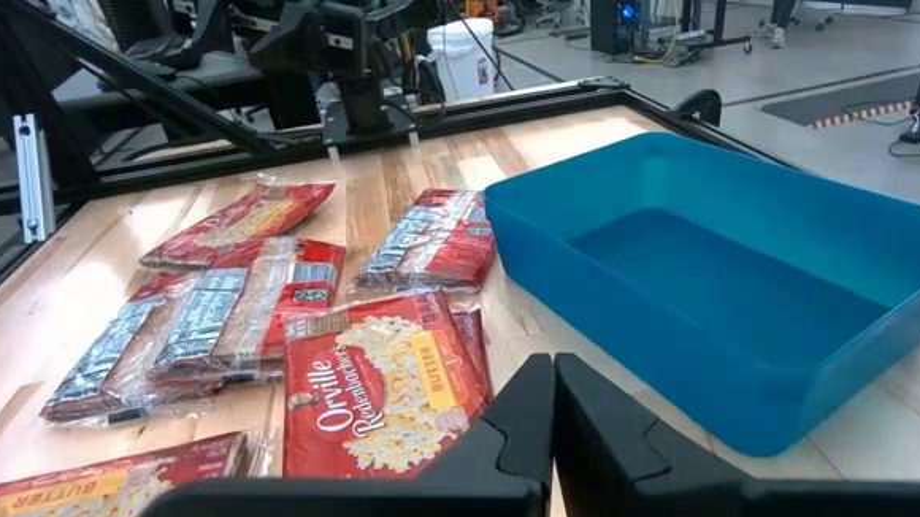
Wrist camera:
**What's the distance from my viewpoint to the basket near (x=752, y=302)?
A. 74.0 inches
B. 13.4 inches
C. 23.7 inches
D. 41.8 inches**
B.

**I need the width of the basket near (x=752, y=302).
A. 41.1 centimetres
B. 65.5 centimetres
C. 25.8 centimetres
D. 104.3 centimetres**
C.

